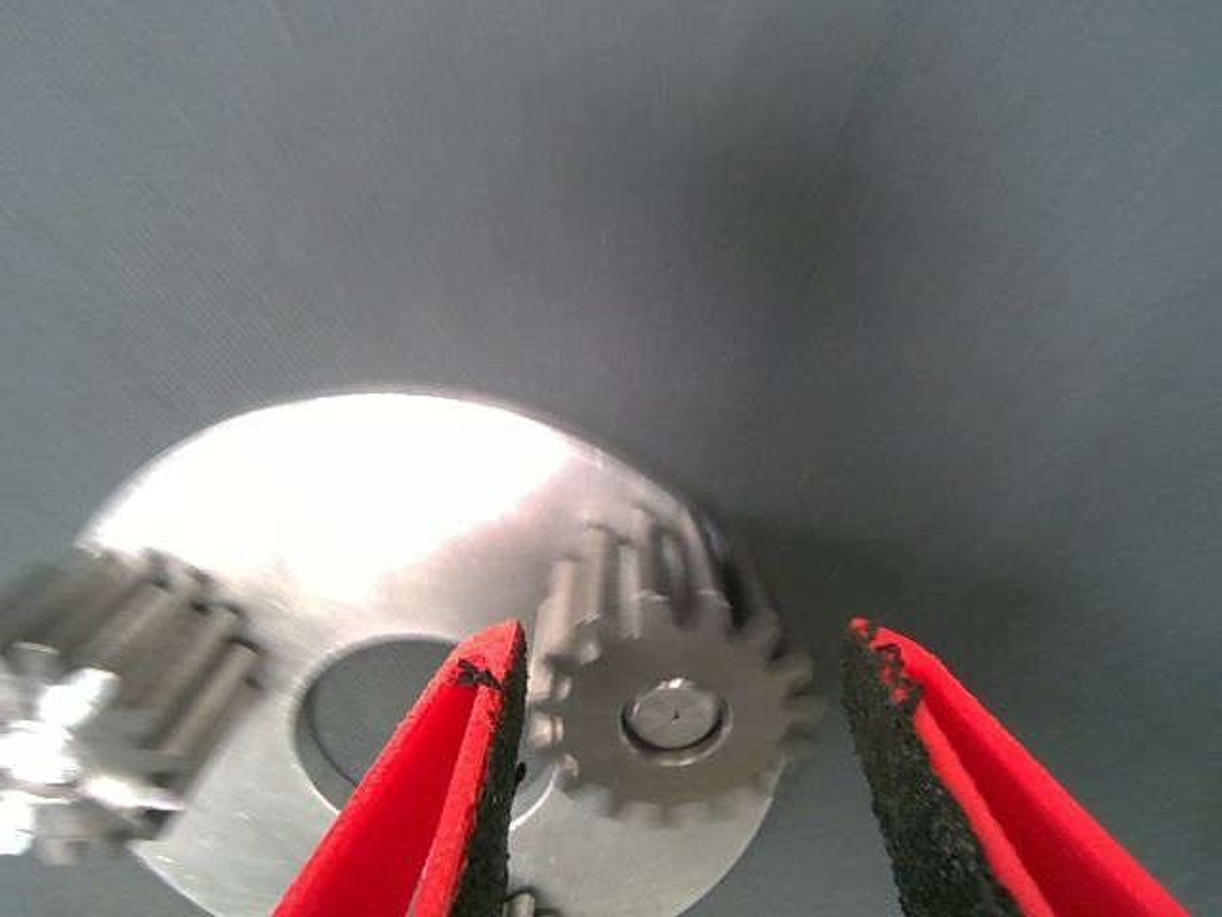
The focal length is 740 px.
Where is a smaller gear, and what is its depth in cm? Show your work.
Pixel: (671, 711)
Edge pixels: (556, 565), (744, 792)
Size in pixels = sqrt((744 - 556)^2 + (792 - 565)^2) = 295 px
Physical size: about 4.6 cm
Depth = focal length * physical size / size in pixels = 740 * 4.6 / 295 = 11.5 cm
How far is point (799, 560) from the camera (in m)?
0.138
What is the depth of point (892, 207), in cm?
11.6
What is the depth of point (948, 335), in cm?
12.3
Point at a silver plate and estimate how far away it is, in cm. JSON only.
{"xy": [365, 495], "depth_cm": 12.5}
